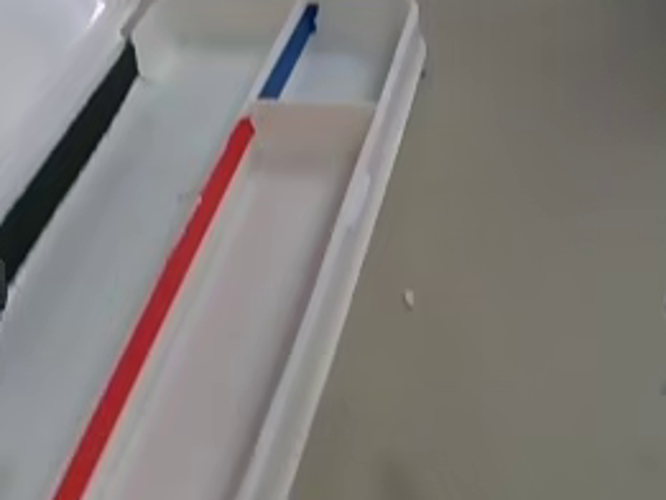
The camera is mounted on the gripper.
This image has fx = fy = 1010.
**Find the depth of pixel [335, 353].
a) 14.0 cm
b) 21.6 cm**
b)

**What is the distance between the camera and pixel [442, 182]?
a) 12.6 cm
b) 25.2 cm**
b)

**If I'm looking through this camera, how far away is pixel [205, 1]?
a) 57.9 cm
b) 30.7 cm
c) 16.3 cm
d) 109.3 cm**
b)

